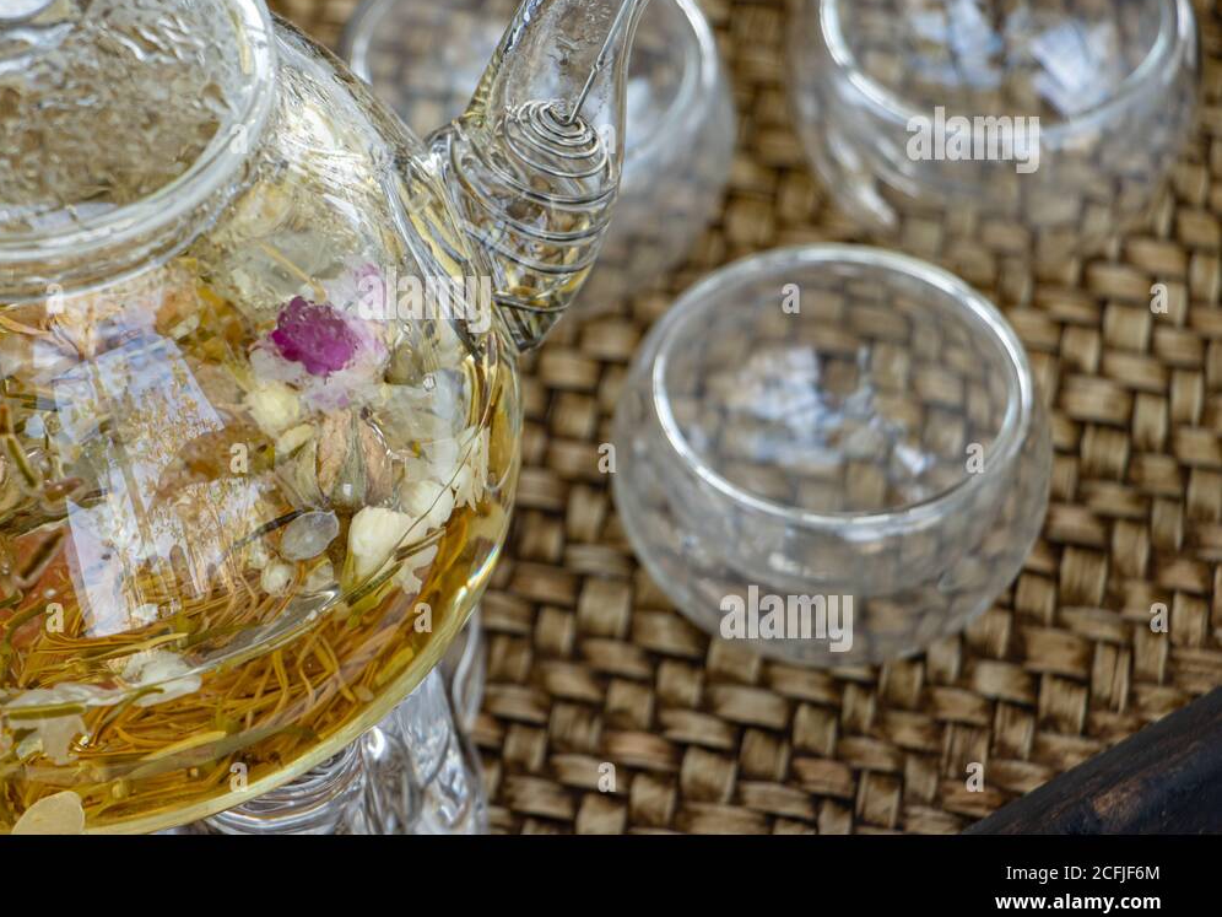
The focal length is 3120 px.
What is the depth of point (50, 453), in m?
0.43
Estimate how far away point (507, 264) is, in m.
0.47
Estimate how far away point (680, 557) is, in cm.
56.6
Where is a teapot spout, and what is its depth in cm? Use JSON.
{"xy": [573, 90], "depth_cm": 46.3}
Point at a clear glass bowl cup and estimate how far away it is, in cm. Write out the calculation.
Pixel: (832, 454)
Endpoints: (615, 435), (1048, 470)
Apparent span = √((1048 − 615)² + (470 − 435)²) = 434 px
Physical span ≈ 8.1 cm
Distance from the camera = focal length × physical span / apparent span = 3120 × 8.1 / 434 = 58.2 cm
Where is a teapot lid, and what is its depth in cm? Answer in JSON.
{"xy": [20, 71], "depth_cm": 40.9}
